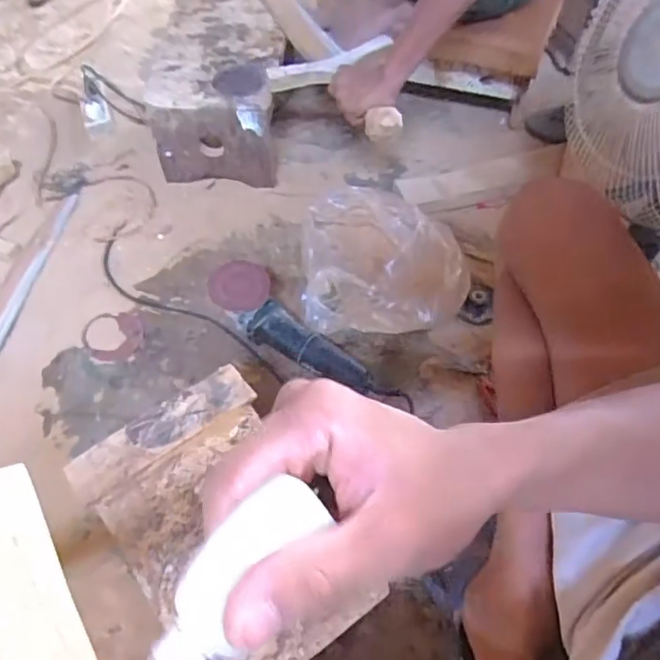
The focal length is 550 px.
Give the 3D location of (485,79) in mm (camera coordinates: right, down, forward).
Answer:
(293, -476, 1126)

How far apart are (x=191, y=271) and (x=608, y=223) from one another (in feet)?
2.286

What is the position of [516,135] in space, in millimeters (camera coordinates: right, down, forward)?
(358, -374, 1138)

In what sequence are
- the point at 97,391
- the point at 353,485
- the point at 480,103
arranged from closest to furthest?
the point at 353,485 < the point at 97,391 < the point at 480,103

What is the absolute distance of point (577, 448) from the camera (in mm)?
279

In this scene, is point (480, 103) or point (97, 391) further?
point (480, 103)

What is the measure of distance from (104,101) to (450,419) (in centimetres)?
97.1

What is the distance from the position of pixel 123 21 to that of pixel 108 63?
128 millimetres

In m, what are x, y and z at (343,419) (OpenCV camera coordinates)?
(0.005, 0.034, 0.207)

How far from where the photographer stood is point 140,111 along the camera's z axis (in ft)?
3.927

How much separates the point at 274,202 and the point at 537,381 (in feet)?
2.258

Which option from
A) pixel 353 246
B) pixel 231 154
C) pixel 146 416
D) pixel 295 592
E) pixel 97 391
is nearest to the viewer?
pixel 295 592

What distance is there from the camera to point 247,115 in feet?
3.228

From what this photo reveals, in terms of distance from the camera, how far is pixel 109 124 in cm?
119.7

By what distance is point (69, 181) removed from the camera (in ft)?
3.649

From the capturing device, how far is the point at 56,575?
180 mm

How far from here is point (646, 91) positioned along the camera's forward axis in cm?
61.6

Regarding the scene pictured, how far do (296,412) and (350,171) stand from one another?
3.380 ft

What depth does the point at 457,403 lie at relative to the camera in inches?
34.08

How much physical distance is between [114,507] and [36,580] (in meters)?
0.470

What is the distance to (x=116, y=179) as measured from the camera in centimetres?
110.6

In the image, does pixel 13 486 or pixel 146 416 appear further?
pixel 146 416

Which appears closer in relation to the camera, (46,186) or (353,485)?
(353,485)
